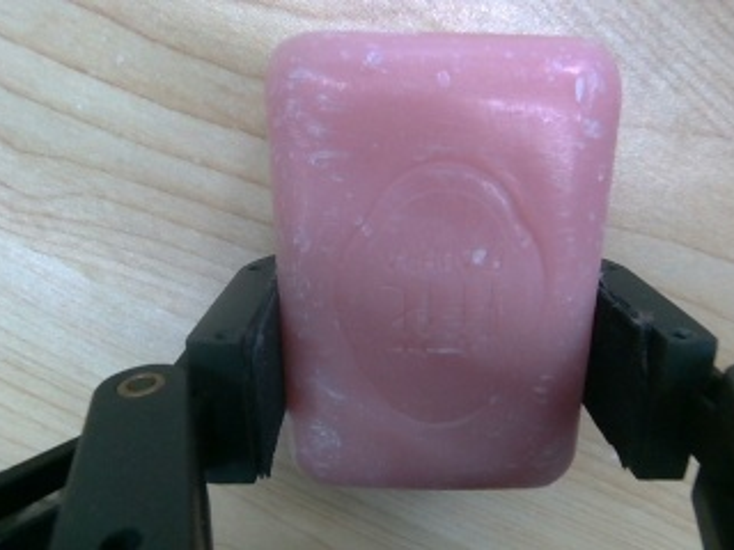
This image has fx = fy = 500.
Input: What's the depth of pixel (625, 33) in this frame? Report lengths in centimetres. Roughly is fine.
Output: 9
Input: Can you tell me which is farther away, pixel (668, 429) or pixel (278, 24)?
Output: pixel (278, 24)
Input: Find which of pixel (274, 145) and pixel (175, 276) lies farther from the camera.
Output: pixel (175, 276)
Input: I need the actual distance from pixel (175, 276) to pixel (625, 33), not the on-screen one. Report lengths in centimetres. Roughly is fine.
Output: 10
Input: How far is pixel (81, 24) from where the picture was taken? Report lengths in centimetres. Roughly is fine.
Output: 10
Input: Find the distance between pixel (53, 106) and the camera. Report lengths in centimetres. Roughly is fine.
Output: 10
